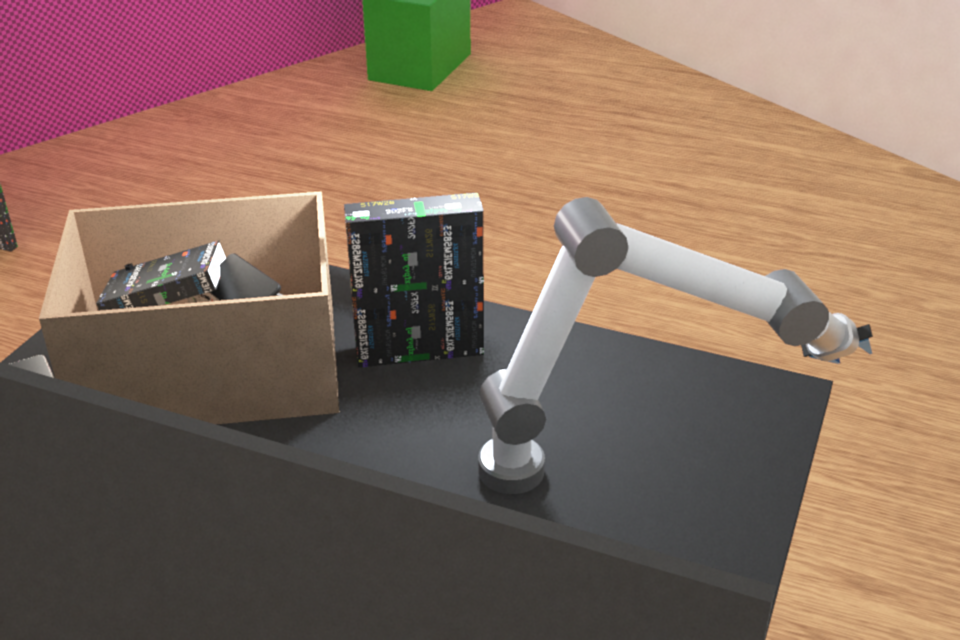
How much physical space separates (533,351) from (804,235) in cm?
260.4

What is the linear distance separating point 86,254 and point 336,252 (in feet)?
6.39

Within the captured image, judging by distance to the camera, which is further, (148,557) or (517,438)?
(517,438)

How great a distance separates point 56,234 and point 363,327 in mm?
2461

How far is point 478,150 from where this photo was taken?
174.32 inches

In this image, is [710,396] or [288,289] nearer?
[710,396]

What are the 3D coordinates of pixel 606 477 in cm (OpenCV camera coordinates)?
(18.2, 22.6, 168.5)

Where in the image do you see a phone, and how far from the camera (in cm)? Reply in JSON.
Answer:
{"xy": [243, 281], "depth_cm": 176.7}

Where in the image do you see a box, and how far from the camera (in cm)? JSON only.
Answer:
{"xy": [416, 278], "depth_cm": 181.2}

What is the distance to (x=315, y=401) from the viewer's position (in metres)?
1.78

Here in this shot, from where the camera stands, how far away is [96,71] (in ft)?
14.81

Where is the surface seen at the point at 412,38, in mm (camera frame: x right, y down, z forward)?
(-273, -1138, 4743)

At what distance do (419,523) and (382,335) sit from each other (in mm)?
756

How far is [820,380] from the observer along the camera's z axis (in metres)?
1.86

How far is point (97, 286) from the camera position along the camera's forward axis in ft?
6.41

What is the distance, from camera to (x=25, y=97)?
438.0cm

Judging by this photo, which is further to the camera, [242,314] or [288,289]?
[288,289]

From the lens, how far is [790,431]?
176.4cm

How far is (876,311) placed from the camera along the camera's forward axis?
11.705 feet
